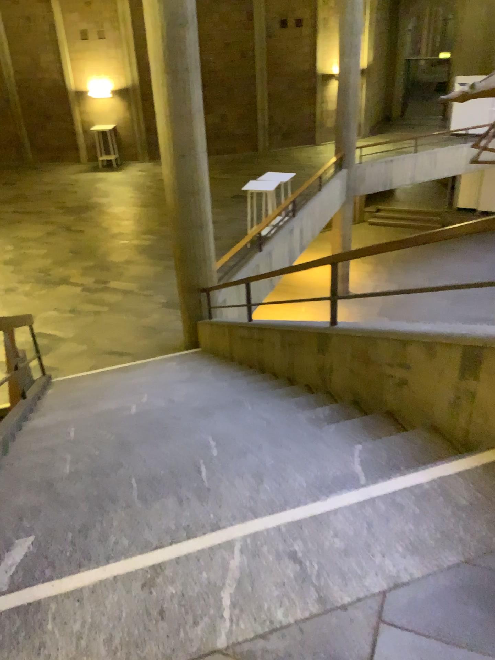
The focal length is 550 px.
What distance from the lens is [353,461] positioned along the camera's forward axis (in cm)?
213

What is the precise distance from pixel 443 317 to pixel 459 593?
4.97 ft

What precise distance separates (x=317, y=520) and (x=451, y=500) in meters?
0.43

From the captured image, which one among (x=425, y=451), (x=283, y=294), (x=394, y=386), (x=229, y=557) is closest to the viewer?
(x=229, y=557)

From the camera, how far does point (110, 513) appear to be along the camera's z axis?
6.68 ft

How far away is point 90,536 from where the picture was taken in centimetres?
187

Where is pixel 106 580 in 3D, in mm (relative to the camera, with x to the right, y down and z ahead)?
(-392, 716, 1534)

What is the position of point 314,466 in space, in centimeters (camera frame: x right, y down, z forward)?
(27, 57, 219)

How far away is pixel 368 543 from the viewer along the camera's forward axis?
1594mm

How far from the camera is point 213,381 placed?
450 cm

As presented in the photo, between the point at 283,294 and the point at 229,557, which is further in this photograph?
the point at 283,294

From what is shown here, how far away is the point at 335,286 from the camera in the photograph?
326cm

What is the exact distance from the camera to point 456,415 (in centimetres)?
211

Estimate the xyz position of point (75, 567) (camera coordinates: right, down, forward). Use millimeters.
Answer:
(-516, 735, 1656)

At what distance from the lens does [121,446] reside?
298 cm

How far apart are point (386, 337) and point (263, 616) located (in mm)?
1419

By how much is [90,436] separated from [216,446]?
3.38ft

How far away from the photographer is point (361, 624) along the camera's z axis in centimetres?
138

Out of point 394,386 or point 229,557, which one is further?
point 394,386

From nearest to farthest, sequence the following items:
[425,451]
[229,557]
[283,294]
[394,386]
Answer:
[229,557] → [425,451] → [394,386] → [283,294]

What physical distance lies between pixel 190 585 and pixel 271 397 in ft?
6.89

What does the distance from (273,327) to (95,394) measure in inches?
66.0
